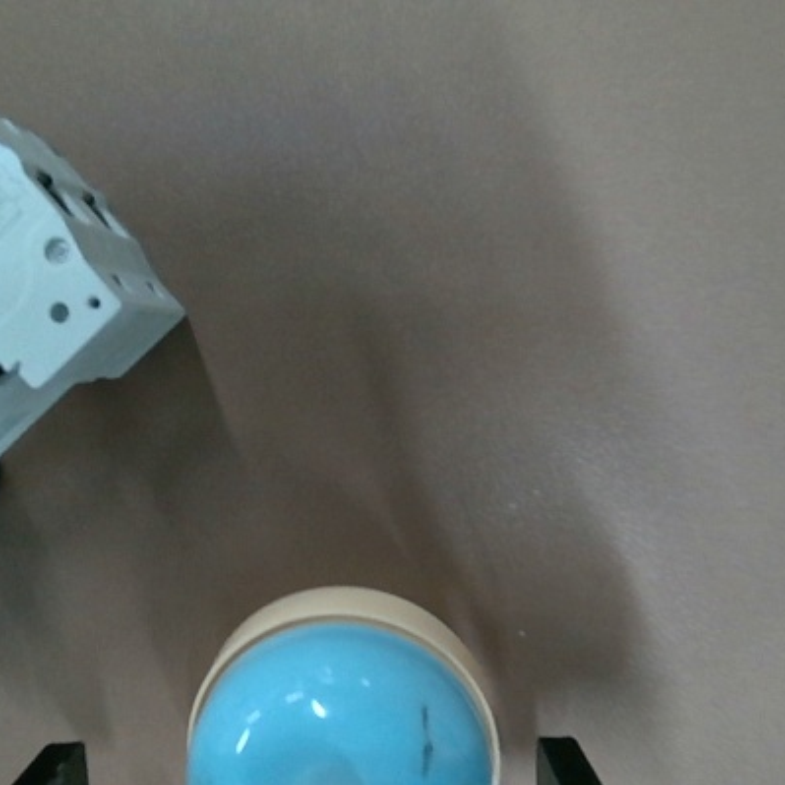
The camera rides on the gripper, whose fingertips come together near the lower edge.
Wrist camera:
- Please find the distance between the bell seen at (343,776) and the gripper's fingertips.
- 4 centimetres in a straight line.
